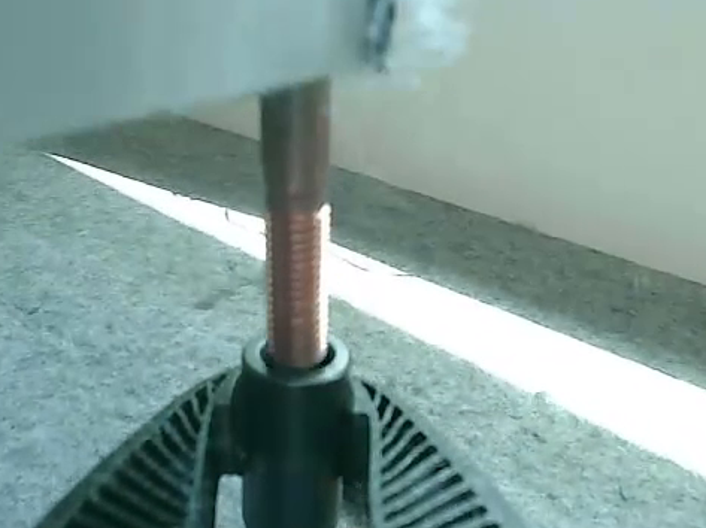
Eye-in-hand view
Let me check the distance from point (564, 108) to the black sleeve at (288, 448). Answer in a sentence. The 3D distance between point (564, 108) and the black sleeve at (288, 448) comes to 40.8 cm.
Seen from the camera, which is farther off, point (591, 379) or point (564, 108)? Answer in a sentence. As for point (591, 379) and point (564, 108), the farther away is point (564, 108).
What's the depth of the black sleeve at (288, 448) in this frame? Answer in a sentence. Looking through the camera, the black sleeve at (288, 448) is about 10.8 cm away.
